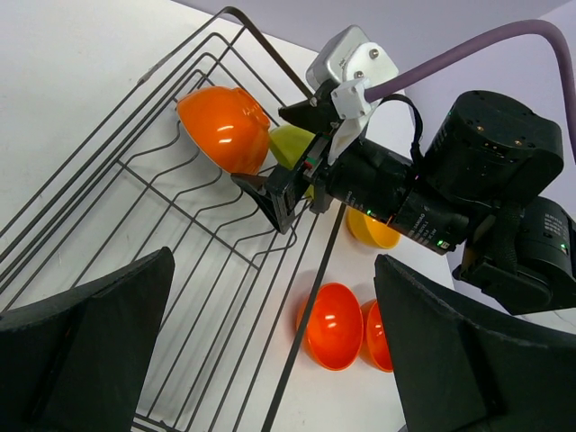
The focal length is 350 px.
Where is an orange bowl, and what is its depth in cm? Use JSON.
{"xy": [222, 119], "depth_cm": 35.0}
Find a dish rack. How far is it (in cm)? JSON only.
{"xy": [137, 189], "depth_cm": 38.4}
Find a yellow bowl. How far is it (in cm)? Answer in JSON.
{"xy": [366, 229], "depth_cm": 57.1}
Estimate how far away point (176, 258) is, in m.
0.40
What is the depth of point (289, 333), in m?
0.48
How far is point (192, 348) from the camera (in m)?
0.39
